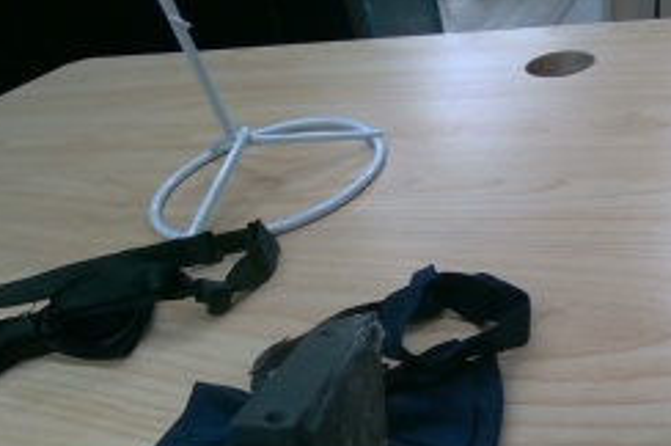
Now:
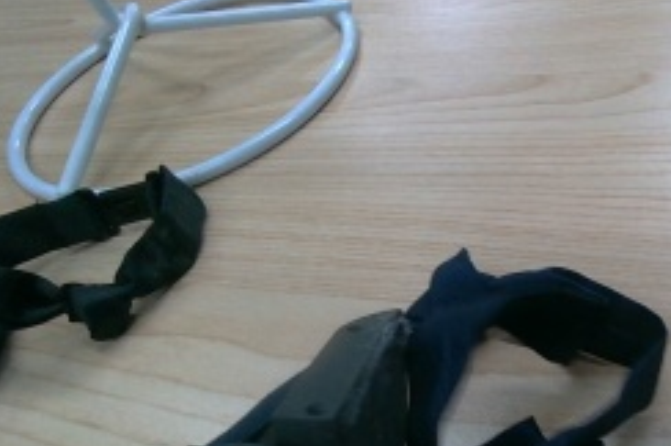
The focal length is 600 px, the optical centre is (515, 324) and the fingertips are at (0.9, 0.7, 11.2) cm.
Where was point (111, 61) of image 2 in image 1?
[229, 158]
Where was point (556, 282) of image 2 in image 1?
[479, 280]
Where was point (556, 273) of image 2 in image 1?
[481, 276]
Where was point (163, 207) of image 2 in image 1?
[258, 242]
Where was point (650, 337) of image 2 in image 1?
[517, 302]
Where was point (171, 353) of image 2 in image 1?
[255, 322]
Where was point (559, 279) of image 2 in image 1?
[481, 278]
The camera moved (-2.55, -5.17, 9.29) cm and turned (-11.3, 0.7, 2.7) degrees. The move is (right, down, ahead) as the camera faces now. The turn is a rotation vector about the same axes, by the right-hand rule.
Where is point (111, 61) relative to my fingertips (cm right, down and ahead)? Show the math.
Same point in image 1: (229, 158)
Lens distortion: small
Corrected for the turn = (229, 158) rotated by (11.3, -0.7, -2.7) degrees = (186, 35)
Disparity in x = 186 - 111 = 75 px
Pixels from centre = 186 - 515 = -329 px
Depth = (focal length · move right - pixels from centre · move ahead) / disparity = (600 · (-2.55) - (-329) · 9.29) / 75 = (-1530 - (-3056.41)) / 75 = 1526.41 / 75 = 20.4 cm
Right of the camera ≈ -13.9 cm
Down from the camera ≈ -9.0 cm
Offset = (right, down, depth) - fingertips = (-13.9, -9.0, 20.4) - (0.9, 0.7, 11.2) = (-14.8, -9.7, 9.2) cm
Between the fingers? no
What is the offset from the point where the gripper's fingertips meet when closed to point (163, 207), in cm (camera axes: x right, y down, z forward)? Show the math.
Same point in image 1: (258, 242)
Lens distortion: small
Corrected for the turn = (258, 242) rotated by (11.3, -0.7, -2.7) degrees = (230, 129)
Disparity in y = 129 - 207 = -78 px
Pixels from centre = 129 - 324 = -195 px
Depth = (focal length · move down - pixels from centre · move ahead) / disparity = (600 · (-5.17) - (-195) · 9.29) / (-78) = (-3102 - (-1811.55)) / (-78) = -1290.45 / (-78) = 16.5 cm
Right of the camera = (x - centre x) · depth / focal length = (163 - 515) · 16.5 / 600 = -9.7 cm
Down from the camera = (y - centre y) · depth / focal length = (207 - 324) · 16.5 / 600 = -3.2 cm
Offset = (right, down, depth) - fingertips = (-9.7, -3.2, 16.5) - (0.9, 0.7, 11.2) = (-10.6, -3.9, 5.3) cm
Between the fingers? no
